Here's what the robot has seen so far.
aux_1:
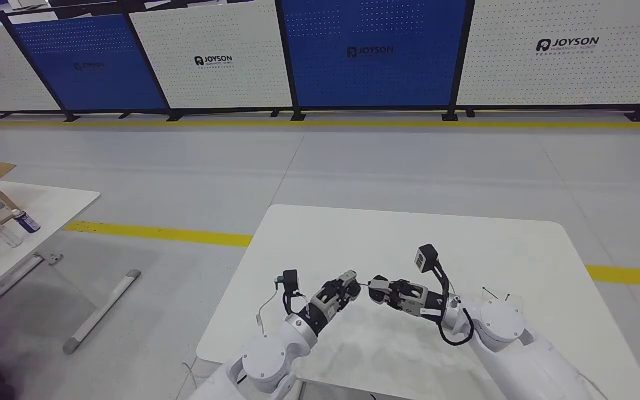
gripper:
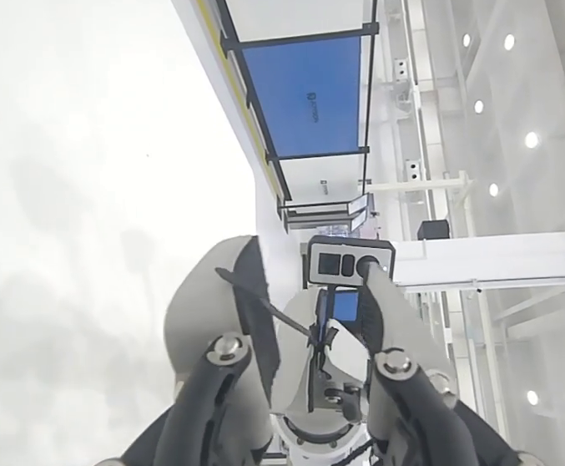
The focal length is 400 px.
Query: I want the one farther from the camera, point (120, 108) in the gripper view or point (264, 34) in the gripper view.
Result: point (264, 34) in the gripper view
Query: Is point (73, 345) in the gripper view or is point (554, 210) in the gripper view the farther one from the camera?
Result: point (554, 210) in the gripper view
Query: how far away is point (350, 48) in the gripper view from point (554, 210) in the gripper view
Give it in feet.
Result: 8.1
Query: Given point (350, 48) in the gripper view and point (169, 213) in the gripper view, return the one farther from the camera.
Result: point (350, 48) in the gripper view
